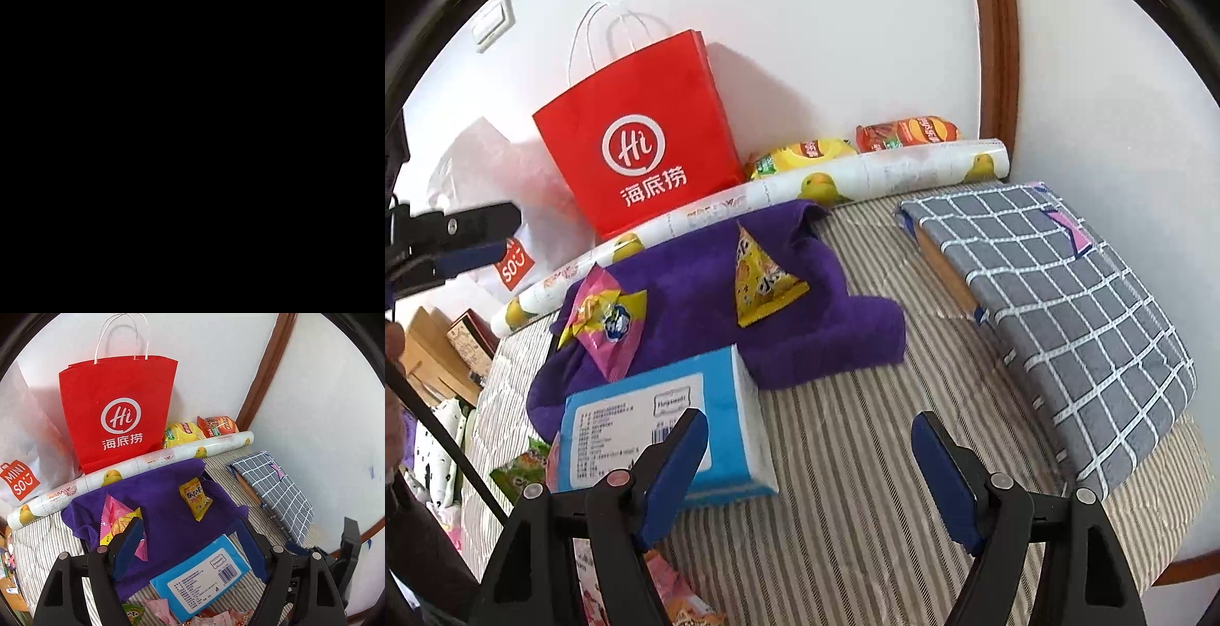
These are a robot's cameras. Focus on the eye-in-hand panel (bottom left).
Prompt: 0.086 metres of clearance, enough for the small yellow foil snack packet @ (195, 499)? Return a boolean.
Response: true

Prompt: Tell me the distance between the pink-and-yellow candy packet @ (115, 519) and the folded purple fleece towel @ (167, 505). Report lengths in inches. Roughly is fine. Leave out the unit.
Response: 5

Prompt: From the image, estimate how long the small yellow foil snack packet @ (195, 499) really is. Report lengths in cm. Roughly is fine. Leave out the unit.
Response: 8

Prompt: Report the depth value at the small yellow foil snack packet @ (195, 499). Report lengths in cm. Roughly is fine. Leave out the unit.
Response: 31

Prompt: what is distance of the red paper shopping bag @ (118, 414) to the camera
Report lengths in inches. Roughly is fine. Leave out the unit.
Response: 10

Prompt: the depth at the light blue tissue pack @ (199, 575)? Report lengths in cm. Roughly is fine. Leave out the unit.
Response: 20

